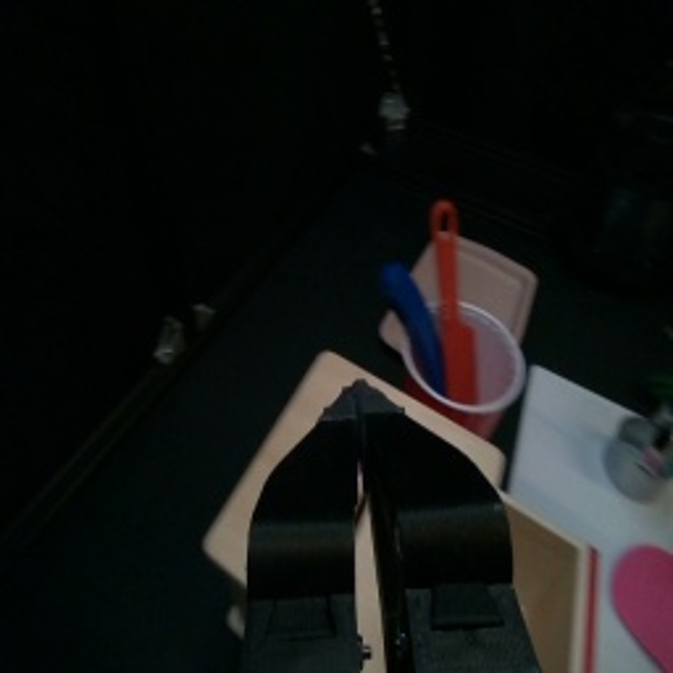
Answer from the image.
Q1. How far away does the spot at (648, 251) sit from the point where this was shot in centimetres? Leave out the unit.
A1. 54.2

